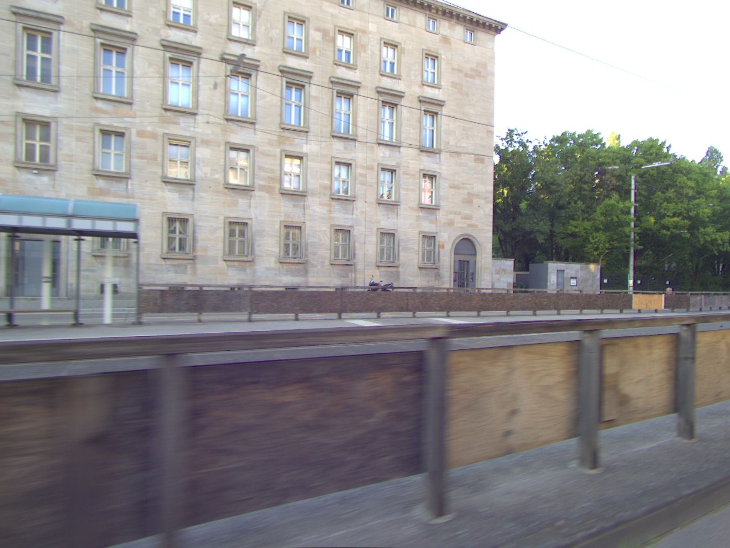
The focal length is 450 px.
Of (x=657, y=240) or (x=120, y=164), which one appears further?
(x=657, y=240)

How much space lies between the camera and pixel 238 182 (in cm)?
2620

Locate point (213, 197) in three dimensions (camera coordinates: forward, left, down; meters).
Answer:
(25.68, 8.77, -4.26)

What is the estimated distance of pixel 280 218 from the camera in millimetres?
27467

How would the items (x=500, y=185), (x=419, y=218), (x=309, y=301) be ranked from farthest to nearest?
(x=500, y=185), (x=419, y=218), (x=309, y=301)

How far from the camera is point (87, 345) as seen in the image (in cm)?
848

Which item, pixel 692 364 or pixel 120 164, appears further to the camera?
pixel 120 164

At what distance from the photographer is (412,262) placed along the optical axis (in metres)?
31.9

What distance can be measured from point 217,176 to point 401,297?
610 inches

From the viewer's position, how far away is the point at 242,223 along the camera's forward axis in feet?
87.6

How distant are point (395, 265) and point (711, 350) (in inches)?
1047

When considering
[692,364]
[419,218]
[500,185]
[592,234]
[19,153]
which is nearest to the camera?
[692,364]

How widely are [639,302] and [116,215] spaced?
22.4m

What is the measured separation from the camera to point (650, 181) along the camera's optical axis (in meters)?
43.1

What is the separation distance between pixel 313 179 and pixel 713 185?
136 ft

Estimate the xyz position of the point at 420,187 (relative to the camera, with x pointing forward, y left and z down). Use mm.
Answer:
(32697, -3982, -5999)

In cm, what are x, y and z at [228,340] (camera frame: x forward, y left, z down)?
(972, 299, 141)

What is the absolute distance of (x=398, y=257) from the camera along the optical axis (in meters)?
31.3

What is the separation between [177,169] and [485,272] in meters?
22.7

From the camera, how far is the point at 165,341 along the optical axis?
359 inches

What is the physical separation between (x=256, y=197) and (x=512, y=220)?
24829 millimetres

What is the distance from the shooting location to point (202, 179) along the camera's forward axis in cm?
2537

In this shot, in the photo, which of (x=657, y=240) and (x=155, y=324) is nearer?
(x=155, y=324)
